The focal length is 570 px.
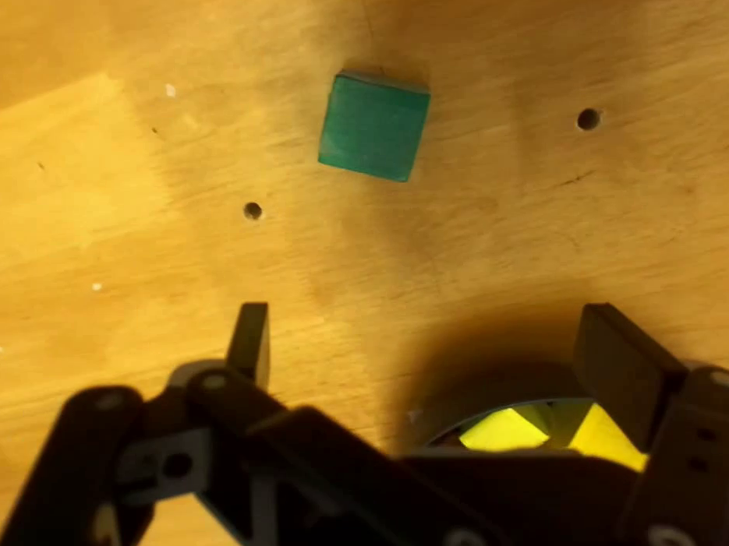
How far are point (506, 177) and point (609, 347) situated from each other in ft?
0.44

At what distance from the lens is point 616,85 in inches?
9.80

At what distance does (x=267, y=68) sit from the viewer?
25.5cm

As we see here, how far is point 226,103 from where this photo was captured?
26.3cm

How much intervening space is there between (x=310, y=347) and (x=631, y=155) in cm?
18.2

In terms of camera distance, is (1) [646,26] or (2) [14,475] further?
(2) [14,475]

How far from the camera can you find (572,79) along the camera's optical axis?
0.25 meters

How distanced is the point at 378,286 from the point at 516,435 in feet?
0.33

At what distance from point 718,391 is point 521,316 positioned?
181 millimetres

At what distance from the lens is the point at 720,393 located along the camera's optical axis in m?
0.12

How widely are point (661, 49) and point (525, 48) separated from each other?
0.176ft

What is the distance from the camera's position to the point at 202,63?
0.841 ft

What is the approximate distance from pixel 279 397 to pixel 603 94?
22.5cm

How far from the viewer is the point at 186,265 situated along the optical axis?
0.979ft

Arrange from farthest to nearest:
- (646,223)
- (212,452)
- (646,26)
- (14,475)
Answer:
(14,475) > (646,223) > (646,26) > (212,452)

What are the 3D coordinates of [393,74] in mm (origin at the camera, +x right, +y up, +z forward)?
(12, 87, 253)

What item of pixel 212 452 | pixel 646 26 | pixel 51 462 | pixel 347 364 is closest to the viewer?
pixel 51 462

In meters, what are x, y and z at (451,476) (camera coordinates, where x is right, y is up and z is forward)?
(0.013, -0.032, 0.090)

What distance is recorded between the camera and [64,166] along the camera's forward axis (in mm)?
281

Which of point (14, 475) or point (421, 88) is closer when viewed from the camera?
point (421, 88)

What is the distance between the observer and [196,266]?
0.979ft

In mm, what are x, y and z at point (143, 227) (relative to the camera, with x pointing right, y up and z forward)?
(-115, 24, 292)

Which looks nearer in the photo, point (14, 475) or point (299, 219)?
point (299, 219)
